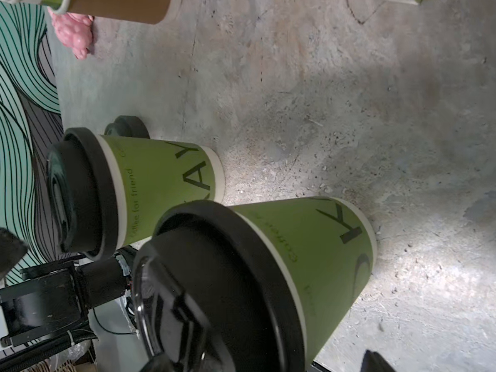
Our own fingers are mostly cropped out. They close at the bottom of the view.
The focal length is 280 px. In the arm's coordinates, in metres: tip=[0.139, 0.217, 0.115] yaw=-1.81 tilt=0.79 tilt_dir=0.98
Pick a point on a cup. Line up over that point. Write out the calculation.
Cup: at (118, 179)
Spot straight below the gripper: (261, 368)
Offset right in the picture: about -0.134 m
Offset up in the picture: about 0.048 m
Picture right, in the arm's axes = (cos(yaw), sin(yaw)) = (cos(-1.81), sin(-1.81)) = (-0.237, -0.972)
Picture up, in the arm's axes = (-sin(yaw), cos(yaw)) = (0.972, -0.237)
Move = offset right * picture right + offset up * picture up = -0.134 * (-0.237, -0.972) + 0.048 * (0.972, -0.237) = (0.078, 0.119) m
Goal = tip + move = (0.139, 0.217) + (0.078, 0.119) = (0.217, 0.336) m
Distance to move = sqrt(0.078^2 + 0.119^2) = 0.142 m
Lined up already (within 0.02 m)? 0.142 >= 0.02, so no
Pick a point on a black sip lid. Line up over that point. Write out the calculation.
Black sip lid: at (212, 298)
Spot straight below the gripper: (261, 368)
Offset right in the picture: about -0.007 m
Offset up in the picture: about 0.026 m
Picture right, in the arm's axes = (cos(yaw), sin(yaw)) = (cos(-1.81), sin(-1.81)) = (-0.237, -0.972)
Picture up, in the arm's axes = (-sin(yaw), cos(yaw)) = (0.972, -0.237)
Move = offset right * picture right + offset up * picture up = -0.007 * (-0.237, -0.972) + 0.026 * (0.972, -0.237) = (0.027, 0.001) m
Goal = tip + move = (0.139, 0.217) + (0.027, 0.001) = (0.166, 0.218) m
Distance to move = sqrt(0.027^2 + 0.001^2) = 0.027 m
Lined up already (within 0.02 m)? 0.027 >= 0.02, so no
